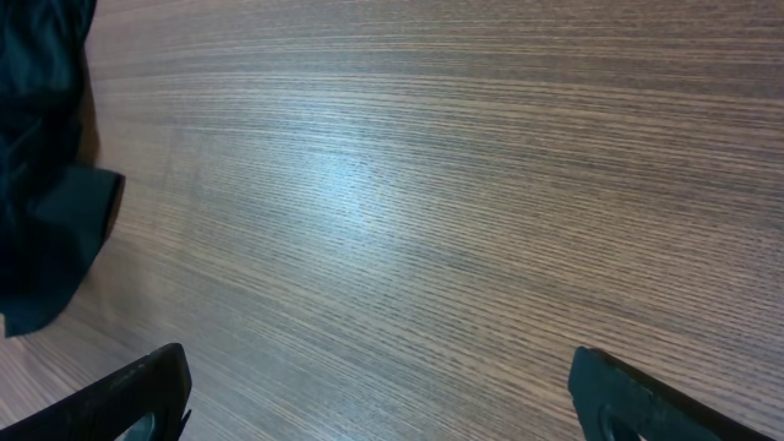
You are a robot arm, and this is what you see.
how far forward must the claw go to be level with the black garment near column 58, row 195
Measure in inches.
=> 9.4 inches or so.
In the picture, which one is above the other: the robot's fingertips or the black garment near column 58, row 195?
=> In the picture, the black garment near column 58, row 195 is above the robot's fingertips.
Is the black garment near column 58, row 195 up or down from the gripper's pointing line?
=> It's down.
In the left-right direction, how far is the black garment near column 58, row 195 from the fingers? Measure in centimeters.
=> Looks like 28.3 centimeters left.
